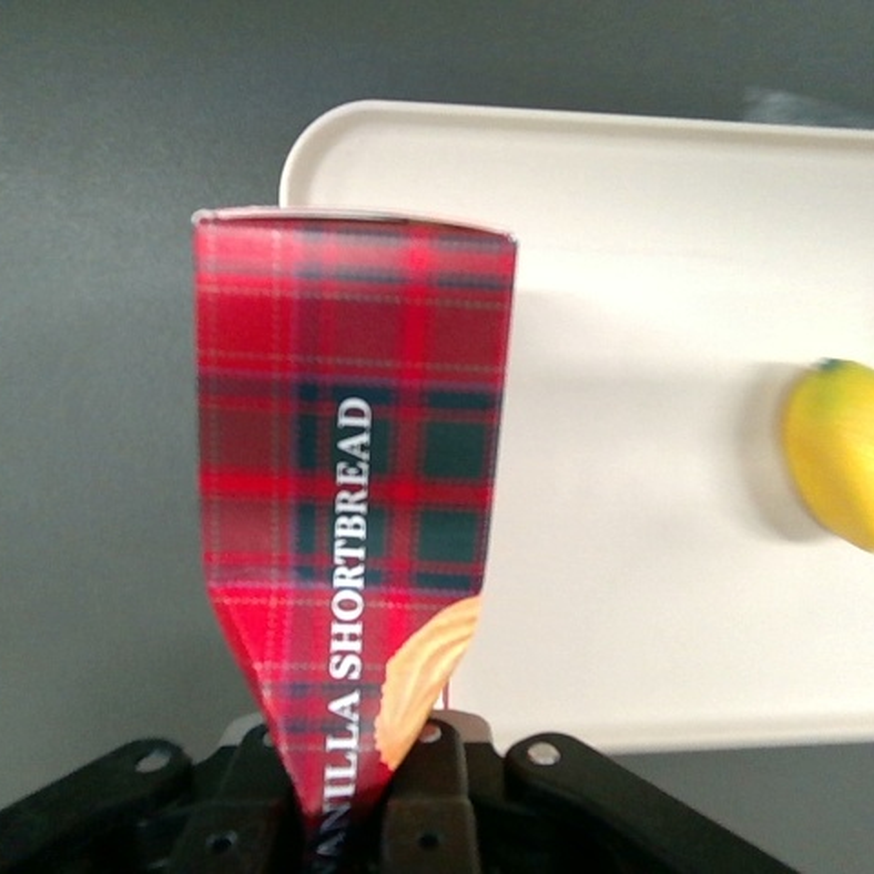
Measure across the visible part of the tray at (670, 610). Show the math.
Real size ≈ 27.2 cm
Opposite edges: (636, 119), (636, 749)
Apparent size = 749 − 119 = 630 px
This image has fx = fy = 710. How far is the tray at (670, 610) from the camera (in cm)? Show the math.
Depth = focal length × real size / apparent size = 710 × 27.2 / 630 = 30.7 cm
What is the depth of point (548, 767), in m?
0.105
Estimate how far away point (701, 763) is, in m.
0.335
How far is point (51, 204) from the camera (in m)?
0.256
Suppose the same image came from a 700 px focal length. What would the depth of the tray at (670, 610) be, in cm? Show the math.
Depth = focal length × real size / apparent size = 700 × 27.2 / 630 = 30.2 cm
